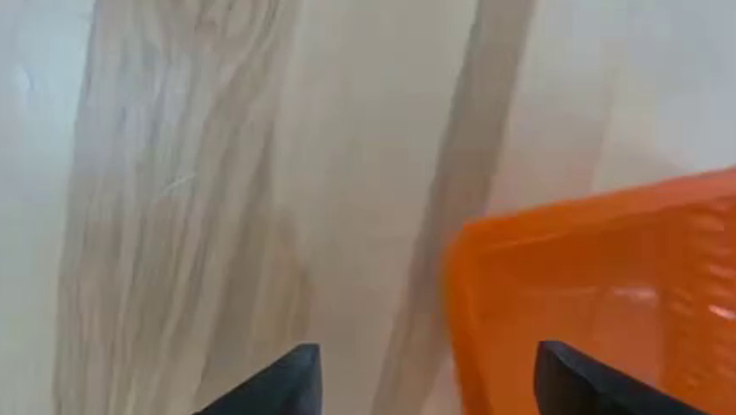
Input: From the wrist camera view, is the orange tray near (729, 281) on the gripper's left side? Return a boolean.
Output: false
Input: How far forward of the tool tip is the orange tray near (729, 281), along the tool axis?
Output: Roughly 6.2 centimetres ahead of the tips.
